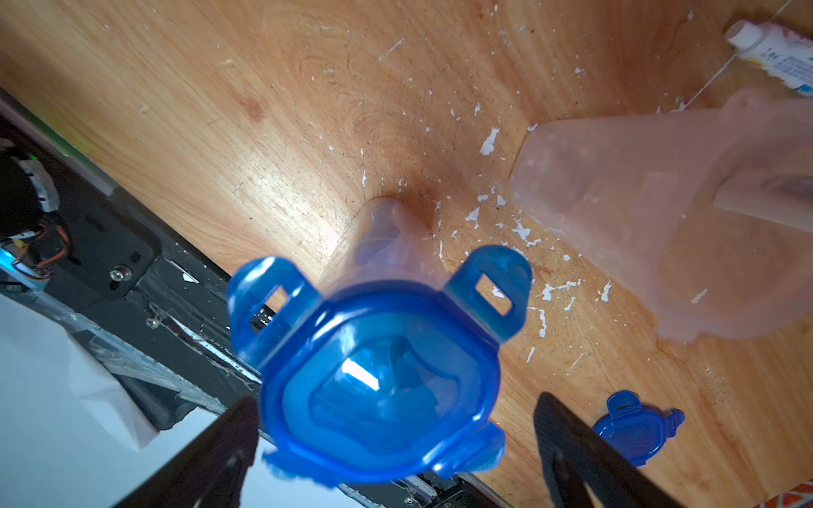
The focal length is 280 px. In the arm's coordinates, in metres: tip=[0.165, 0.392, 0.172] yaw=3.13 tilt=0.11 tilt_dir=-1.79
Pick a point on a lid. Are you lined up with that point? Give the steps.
Lid: at (379, 374)
Where the gripper would land: (399, 400)
Offset right in the image: about -0.007 m
Offset up in the image: about 0.011 m
Image right, in the arm's axes = (cos(yaw), sin(yaw)) = (cos(3.13), sin(3.13)) = (-1.000, 0.012)
Image up, in the arm's axes = (-sin(yaw), cos(yaw)) = (-0.012, -1.000)
Move = offset right * image right + offset up * image up = -0.007 * (-1.000, 0.012) + 0.011 * (-0.012, -1.000) = (0.007, -0.011) m
New position = tip + move = (0.165, 0.392) + (0.007, -0.011) = (0.172, 0.381) m
Length of the move = sqrt(0.007^2 + (-0.011)^2) = 0.013 m
Lined up (within 0.02 m)? 0.013 < 0.02, so yes
